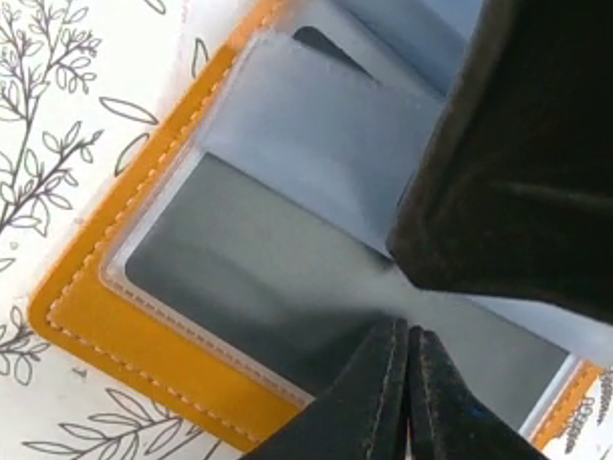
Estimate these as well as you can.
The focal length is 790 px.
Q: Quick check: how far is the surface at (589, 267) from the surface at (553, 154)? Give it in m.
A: Straight-line distance, the surface at (589, 267) to the surface at (553, 154): 0.021 m.
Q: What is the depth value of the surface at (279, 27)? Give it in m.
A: The surface at (279, 27) sits 0.141 m from the camera.
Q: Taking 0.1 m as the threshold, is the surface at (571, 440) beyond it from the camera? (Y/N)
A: Y.
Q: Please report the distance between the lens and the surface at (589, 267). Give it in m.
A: Looking through the camera, the surface at (589, 267) is about 0.105 m away.
